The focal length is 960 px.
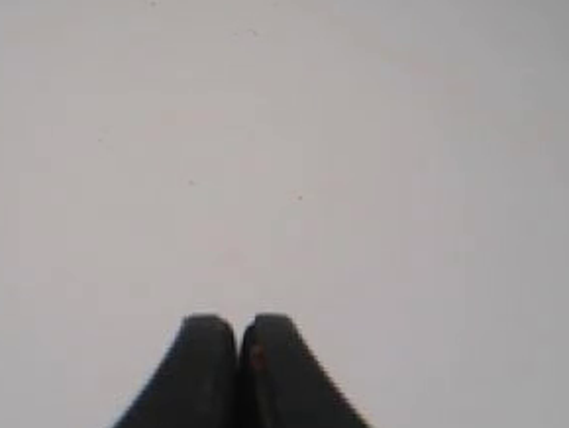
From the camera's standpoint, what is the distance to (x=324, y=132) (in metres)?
0.510

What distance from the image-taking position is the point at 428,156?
496mm

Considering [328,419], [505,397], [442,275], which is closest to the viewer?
[328,419]

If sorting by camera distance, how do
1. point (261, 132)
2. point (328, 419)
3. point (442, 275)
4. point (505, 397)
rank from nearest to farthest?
point (328, 419), point (505, 397), point (442, 275), point (261, 132)

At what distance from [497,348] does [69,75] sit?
0.294m

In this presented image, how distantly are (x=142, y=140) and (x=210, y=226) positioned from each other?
8.1 centimetres

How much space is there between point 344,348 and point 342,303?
1.02 inches

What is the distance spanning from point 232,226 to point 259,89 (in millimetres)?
130

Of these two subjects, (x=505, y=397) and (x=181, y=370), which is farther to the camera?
(x=505, y=397)

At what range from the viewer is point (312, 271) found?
1.365 ft

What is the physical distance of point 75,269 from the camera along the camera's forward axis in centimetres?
40.8

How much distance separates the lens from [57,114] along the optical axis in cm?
51.2

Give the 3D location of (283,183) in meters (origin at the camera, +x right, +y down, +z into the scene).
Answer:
(-0.001, -0.015, 0.470)

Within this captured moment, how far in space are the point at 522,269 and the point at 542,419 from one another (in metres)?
0.084

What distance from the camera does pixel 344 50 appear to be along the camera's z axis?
1.937 feet

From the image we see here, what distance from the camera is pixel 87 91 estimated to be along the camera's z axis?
1.749 feet

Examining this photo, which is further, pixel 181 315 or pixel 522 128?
pixel 522 128

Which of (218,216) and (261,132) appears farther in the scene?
(261,132)

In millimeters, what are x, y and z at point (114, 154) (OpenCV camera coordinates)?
(-86, -30, 483)

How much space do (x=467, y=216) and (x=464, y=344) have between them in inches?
3.40

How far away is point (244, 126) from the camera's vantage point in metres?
0.512

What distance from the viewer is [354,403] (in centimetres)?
35.7

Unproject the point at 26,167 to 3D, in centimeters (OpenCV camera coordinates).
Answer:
(-12.7, -2.3, 46.9)
